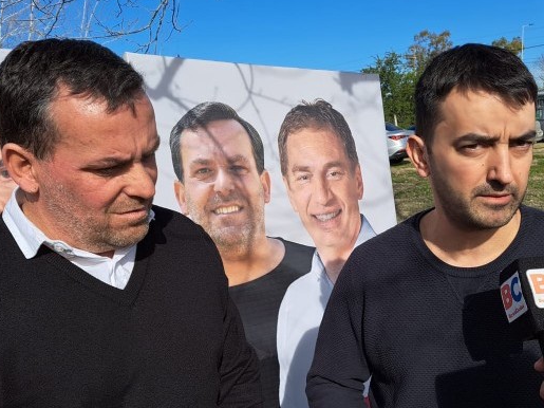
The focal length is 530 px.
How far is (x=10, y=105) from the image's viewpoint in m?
1.40

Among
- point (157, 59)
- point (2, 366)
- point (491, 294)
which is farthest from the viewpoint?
point (157, 59)

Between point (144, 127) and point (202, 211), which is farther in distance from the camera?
point (202, 211)

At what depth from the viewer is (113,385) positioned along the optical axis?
1382mm

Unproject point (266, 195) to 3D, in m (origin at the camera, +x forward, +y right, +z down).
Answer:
(2.57, -0.02, -0.04)

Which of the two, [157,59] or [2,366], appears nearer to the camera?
[2,366]

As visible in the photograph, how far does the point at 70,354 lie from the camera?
1.35 meters

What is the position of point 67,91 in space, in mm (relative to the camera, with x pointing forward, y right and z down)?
(1382, -516, -282)

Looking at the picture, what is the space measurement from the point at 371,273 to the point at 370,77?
5.45 feet

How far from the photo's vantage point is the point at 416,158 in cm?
185

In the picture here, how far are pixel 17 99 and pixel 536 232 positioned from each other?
4.92ft

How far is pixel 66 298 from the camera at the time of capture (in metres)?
1.39

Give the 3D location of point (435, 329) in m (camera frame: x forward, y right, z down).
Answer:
(1.54, 0.49, 0.37)

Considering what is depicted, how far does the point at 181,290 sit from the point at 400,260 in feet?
2.32

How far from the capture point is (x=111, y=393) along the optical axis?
1.38 meters

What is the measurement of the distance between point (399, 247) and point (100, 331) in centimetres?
96

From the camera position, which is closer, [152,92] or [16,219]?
[16,219]

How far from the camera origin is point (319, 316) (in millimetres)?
2576

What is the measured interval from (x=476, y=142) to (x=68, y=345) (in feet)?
4.21

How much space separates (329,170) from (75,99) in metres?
1.64

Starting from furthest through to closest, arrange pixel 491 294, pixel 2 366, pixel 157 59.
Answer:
pixel 157 59
pixel 491 294
pixel 2 366

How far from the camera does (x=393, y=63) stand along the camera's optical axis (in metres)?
27.0

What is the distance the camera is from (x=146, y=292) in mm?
1525
